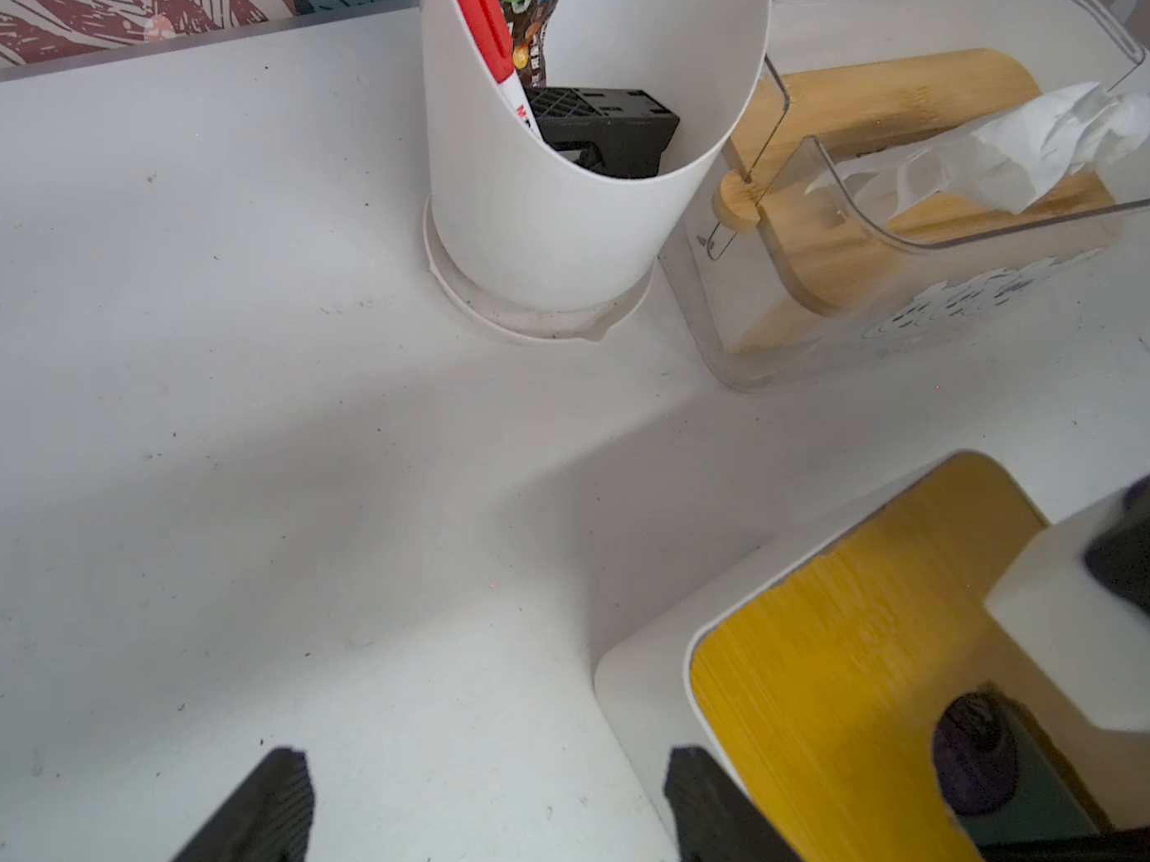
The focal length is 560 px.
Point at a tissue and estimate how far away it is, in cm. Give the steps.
Position in the image: (1002, 160)
Endpoints: (987, 117), (1019, 213)
Size in the image = sqrt((1019 - 987)**2 + (213 - 117)**2) = 101 px
Actual size ~ 3.0 cm
Depth = focal length * actual size / size in the image = 560 * 3.0 / 101 = 16.6 cm
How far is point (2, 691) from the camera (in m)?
0.204
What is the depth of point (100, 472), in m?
0.234
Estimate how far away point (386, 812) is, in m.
0.205
